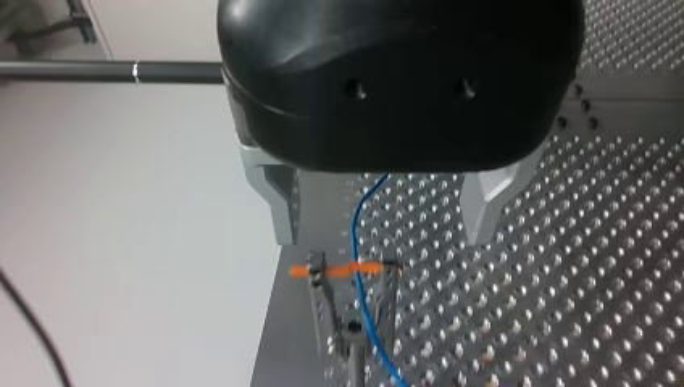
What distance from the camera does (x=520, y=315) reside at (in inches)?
13.54

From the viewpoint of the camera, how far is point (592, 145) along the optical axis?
0.47 metres

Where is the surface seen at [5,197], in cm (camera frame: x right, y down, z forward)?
(-98.9, -3.3, 142.0)

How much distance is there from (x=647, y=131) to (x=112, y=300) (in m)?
1.09

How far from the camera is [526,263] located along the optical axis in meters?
0.37

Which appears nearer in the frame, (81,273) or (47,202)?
(81,273)

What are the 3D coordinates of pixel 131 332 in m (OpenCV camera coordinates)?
(-0.462, 0.266, 1.054)

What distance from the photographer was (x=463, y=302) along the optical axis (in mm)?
352

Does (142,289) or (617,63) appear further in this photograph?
(142,289)

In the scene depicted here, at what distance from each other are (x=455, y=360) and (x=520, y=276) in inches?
3.47

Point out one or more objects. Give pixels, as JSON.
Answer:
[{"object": "orange-marked clip", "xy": [347, 268]}, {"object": "cable", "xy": [355, 237]}]

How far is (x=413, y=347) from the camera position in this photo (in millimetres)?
328

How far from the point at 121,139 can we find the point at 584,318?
155.9cm

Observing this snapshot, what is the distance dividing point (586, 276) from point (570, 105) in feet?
0.75

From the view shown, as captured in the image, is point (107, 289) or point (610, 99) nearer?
point (610, 99)

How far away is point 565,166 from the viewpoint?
45.2 cm

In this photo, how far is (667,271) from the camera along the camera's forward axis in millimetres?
365

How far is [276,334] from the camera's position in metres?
0.34
